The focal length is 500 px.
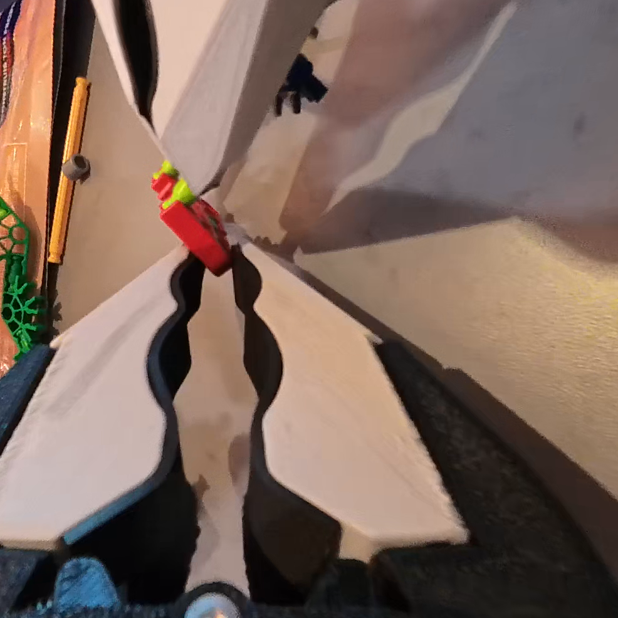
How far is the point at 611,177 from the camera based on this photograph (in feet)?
0.356

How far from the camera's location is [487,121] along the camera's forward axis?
0.399 feet

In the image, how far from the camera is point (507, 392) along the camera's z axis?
116 mm

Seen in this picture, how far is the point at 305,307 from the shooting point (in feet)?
0.351

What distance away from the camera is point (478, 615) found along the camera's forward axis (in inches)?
2.37

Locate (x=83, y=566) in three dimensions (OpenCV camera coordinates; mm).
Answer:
(-27, 30, 56)

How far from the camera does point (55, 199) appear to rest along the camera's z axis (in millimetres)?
235

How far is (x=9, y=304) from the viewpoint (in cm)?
21.5

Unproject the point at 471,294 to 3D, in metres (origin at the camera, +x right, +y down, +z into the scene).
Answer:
(0.035, -0.003, 0.121)

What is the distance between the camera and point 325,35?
0.147 m

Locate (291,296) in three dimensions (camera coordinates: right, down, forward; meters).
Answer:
(-0.005, -0.003, 0.110)

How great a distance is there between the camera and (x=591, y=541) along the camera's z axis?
106 mm
